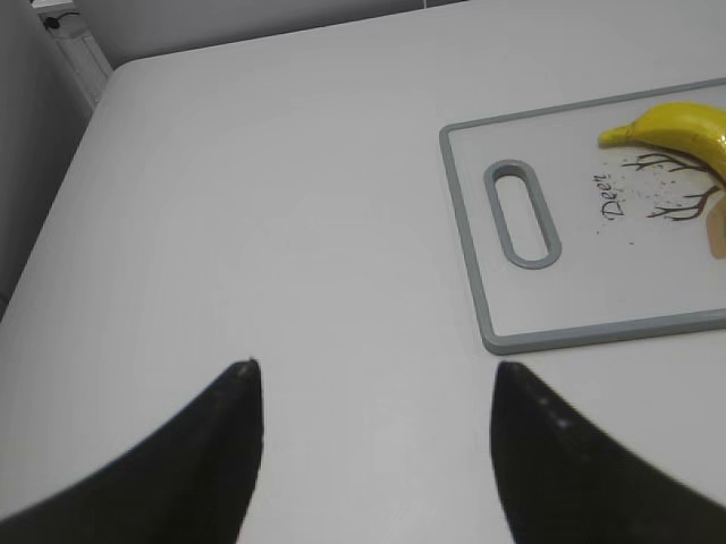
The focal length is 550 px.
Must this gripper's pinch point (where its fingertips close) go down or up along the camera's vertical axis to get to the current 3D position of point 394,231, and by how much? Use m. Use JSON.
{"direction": "up", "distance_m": 0.051}

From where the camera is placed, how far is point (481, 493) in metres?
0.311

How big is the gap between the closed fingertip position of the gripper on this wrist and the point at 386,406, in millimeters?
240

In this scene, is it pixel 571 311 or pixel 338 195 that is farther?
pixel 338 195

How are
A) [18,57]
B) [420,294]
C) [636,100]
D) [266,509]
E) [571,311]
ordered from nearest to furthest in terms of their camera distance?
1. [266,509]
2. [571,311]
3. [420,294]
4. [636,100]
5. [18,57]

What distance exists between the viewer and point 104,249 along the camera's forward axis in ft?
1.593

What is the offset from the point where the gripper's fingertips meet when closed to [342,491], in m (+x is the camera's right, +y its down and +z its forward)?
(-0.016, 0.104, 0.204)

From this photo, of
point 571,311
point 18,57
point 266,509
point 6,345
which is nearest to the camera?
point 266,509

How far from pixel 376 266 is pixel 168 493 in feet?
1.157

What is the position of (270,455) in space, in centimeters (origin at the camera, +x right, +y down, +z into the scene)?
(-5.9, 12.3, 34.5)

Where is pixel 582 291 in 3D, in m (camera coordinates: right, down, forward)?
(0.144, 0.024, 0.374)

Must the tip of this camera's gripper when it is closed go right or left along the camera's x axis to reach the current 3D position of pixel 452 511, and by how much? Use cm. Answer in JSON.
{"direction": "right", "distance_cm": 4.5}

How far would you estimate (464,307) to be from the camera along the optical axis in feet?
1.269

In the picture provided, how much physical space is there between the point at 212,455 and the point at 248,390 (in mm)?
19

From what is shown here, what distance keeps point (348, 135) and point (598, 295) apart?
269 mm

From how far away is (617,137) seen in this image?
17.54 inches

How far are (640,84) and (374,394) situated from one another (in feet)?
1.202

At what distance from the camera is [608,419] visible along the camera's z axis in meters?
0.325

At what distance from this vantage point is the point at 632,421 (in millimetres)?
322

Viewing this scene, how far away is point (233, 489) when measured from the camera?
94 millimetres

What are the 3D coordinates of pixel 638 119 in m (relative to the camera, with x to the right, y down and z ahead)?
(0.215, -0.108, 0.445)

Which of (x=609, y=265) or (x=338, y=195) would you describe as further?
(x=338, y=195)

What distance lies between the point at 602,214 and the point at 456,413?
0.612 feet

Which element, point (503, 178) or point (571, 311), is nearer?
point (571, 311)

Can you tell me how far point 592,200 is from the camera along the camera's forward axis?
1.380 ft

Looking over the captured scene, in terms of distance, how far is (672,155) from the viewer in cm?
43.4

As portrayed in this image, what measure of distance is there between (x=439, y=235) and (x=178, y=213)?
0.235 meters
